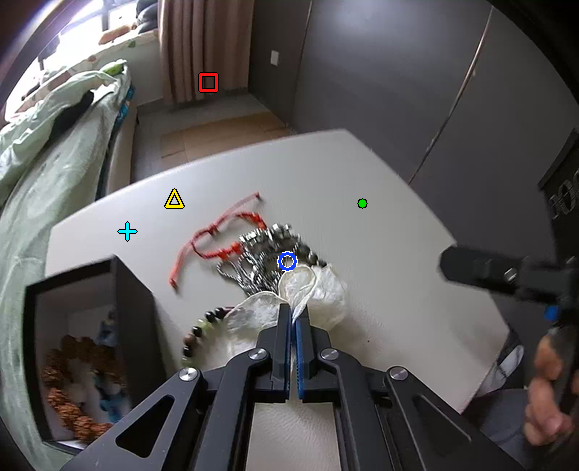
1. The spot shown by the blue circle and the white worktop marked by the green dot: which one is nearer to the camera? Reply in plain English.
Of the spot shown by the blue circle and the white worktop marked by the green dot, the shallower in depth is the spot shown by the blue circle.
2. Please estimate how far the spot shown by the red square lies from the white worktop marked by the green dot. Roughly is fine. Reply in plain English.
A straight line from the spot shown by the red square to the white worktop marked by the green dot would be 1488 mm long.
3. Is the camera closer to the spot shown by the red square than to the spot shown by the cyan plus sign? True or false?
false
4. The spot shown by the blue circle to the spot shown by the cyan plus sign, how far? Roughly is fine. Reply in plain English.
distance from the spot shown by the blue circle to the spot shown by the cyan plus sign is roughly 154 mm
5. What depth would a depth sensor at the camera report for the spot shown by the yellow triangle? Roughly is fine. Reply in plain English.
The spot shown by the yellow triangle appears at a camera distance of 195 mm.
